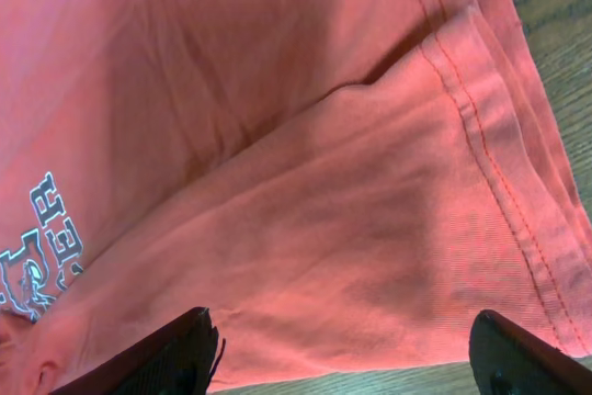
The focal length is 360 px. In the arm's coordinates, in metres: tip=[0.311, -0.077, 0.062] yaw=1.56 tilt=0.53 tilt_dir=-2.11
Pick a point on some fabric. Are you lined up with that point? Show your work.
Fabric: at (281, 162)
Going straight down, the gripper lands at: (415, 251)
Error right in the picture ≈ -0.071 m
Error up in the picture ≈ 0.036 m
Picture right, in the arm's axes = (cos(yaw), sin(yaw)) = (cos(1.56), sin(1.56)) = (0.011, 1.000)
Picture up, in the arm's axes = (-sin(yaw), cos(yaw)) = (-1.000, 0.011)
Move = error right × picture right + error up × picture up = -0.071 × (0.011, 1.000) + 0.036 × (-1.000, 0.011) = (-0.037, -0.071) m
New position = tip + move = (0.311, -0.077) + (-0.037, -0.071) = (0.274, -0.148) m
Length of the move = √((-0.037)² + (-0.071)²) = 0.080 m
Lined up (within 0.02 m)? 0.080 ≥ 0.02, so no
